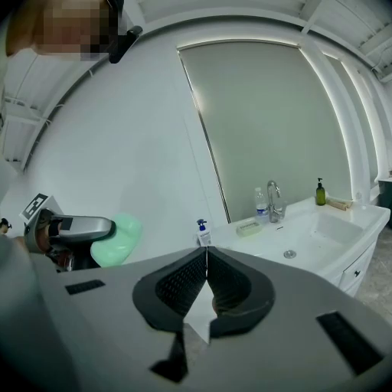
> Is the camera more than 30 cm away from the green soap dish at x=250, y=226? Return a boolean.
true
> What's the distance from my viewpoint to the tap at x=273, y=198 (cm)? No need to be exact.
57
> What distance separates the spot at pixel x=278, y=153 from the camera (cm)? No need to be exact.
76
